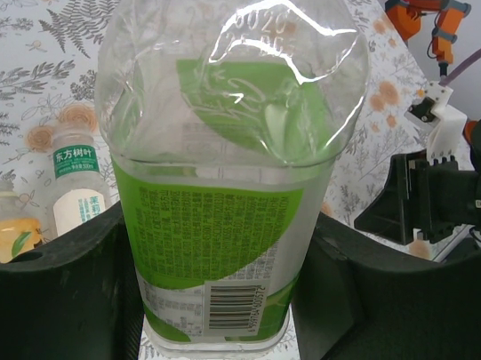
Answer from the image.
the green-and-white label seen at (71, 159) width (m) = 0.025
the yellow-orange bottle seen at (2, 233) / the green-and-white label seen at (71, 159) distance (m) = 0.086
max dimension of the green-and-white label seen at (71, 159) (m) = 0.040
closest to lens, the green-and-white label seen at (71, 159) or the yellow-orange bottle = yellow-orange bottle
